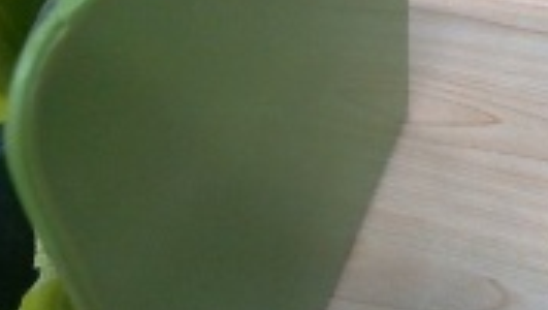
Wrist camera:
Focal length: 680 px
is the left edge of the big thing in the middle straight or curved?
curved
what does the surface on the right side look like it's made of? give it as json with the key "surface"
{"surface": "light wood grain"}
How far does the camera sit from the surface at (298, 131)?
136 millimetres
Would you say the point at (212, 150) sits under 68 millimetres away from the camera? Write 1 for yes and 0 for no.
0
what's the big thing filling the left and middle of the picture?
it's a smooth green object, but it's too close up to say exactly what it is.
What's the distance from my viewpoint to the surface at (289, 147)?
133 millimetres
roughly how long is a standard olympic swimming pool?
50 metres
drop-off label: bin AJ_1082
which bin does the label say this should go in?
it should go in bin AJ_1082.
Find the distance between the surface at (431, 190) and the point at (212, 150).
120 millimetres
